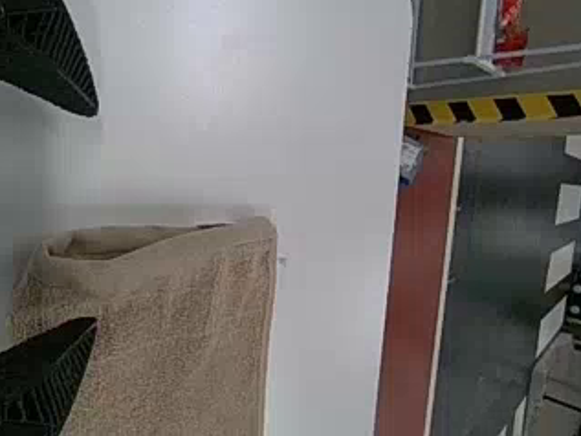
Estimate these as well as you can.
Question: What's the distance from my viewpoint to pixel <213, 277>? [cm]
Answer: 23.0

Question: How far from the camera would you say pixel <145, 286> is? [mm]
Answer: 199

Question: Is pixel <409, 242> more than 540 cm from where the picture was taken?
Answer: no

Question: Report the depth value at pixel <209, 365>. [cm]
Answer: 24.3

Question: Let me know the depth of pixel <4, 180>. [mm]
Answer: 174

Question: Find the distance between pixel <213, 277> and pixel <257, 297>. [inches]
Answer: 1.7

